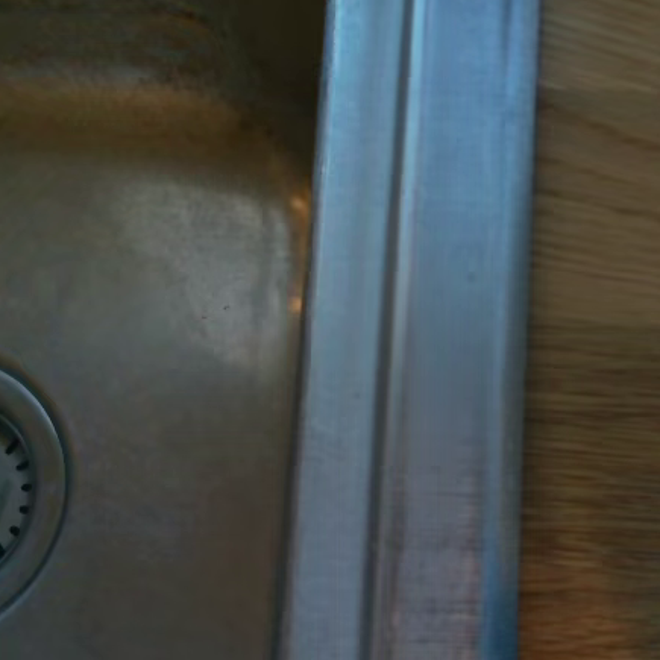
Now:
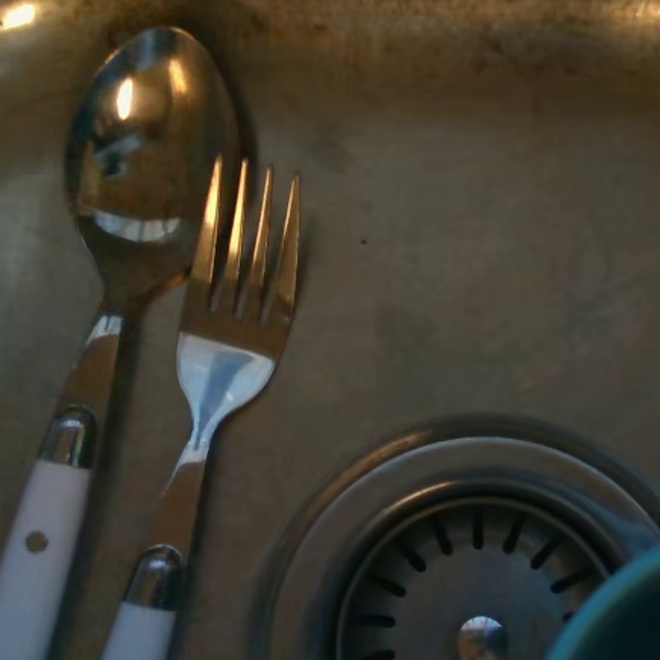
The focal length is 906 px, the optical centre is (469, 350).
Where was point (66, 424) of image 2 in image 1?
out of view
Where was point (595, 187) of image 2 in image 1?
[32, 190]
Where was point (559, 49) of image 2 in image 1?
[14, 98]
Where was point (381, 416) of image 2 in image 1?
out of view
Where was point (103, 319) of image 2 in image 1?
out of view
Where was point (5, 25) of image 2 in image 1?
out of view
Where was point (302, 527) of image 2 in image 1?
out of view
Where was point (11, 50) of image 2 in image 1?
out of view
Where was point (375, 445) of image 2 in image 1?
out of view
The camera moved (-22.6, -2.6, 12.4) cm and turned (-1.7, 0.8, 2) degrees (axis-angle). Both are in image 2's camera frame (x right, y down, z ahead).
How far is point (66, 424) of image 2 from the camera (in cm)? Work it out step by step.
Same point in image 1: out of view, so can't triangulate
Depth by eye ≈ 24.1 cm
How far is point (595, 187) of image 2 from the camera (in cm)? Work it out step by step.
Same point in image 1: (32, 190)
Lens distortion: small
Corrected for the turn = (32, 190) rotated by (1.7, -0.8, -2) degrees = (8, 177)
Parallax in x = 8 − 595 = -587 px
Pixels from centre = 8 − 469 = -461 px
Depth = (focal length × move right − pixels from centre × move ahead) / parallax = (906 × (-22.6) − (-461) × 12.4) / (-587) = (-20475.6 − (-5716.4)) / (-587) = -14759.2 / (-587) = 25.1 cm
